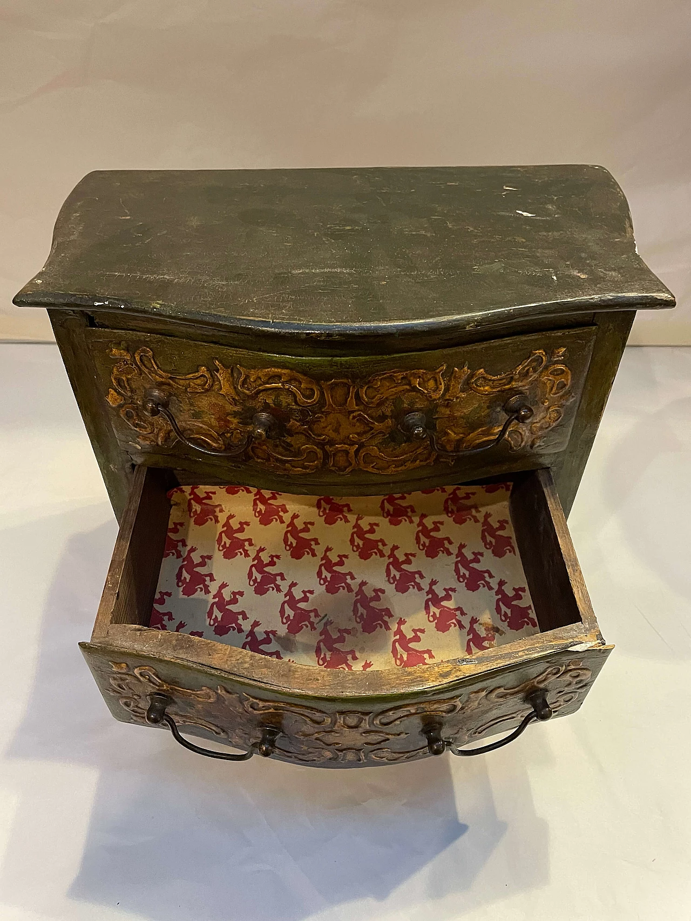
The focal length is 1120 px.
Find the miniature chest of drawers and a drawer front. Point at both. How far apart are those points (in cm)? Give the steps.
Miniature chest of drawers: at (342, 447), depth ≈ 64.1 cm
Drawer front: at (340, 717), depth ≈ 58.4 cm
Difference in the image plane ≈ 14.2 cm
Depth difference = 64.1 − 58.4 = 5.7 cm
Straight-line distance = √(difference in the image plane² + depth difference²) = √(14.2² + 5.7²) = 15.3 cm
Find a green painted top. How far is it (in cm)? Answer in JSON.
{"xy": [346, 248], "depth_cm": 62.1}
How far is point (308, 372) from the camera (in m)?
0.60
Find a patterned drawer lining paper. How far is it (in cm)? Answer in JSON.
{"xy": [344, 575], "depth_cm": 75.9}
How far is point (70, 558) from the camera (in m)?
0.85
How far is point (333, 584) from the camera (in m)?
0.76
